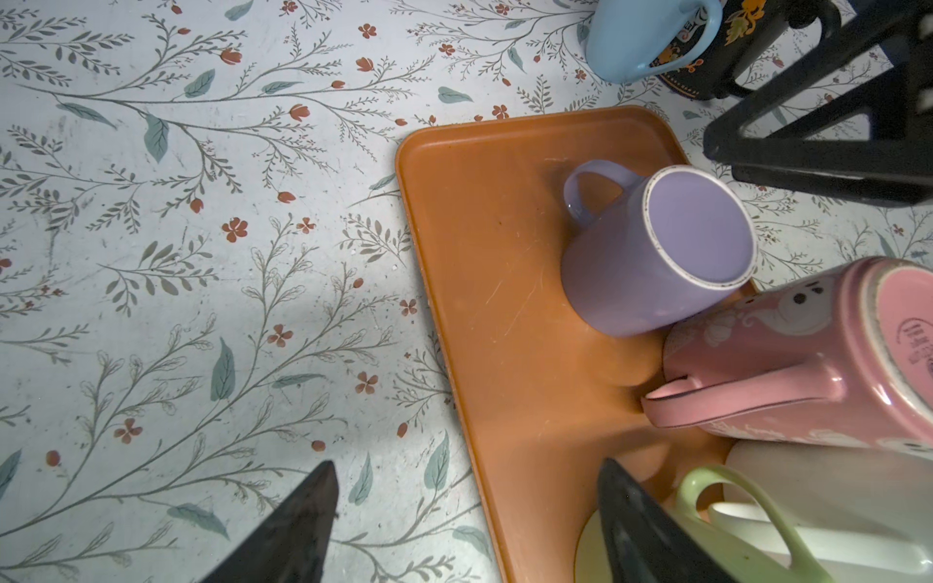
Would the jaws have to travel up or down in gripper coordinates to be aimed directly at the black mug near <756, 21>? up
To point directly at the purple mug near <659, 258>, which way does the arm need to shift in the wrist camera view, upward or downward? up
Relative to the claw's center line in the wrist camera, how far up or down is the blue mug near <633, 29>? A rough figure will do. 15 cm up
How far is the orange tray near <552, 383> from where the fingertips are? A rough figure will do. 15 cm
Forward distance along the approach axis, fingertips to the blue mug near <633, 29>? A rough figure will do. 29 cm
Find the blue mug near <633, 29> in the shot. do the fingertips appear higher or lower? lower
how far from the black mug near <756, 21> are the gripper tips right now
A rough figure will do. 42 cm
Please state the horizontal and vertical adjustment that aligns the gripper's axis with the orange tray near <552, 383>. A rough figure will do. 6 cm right and 7 cm down
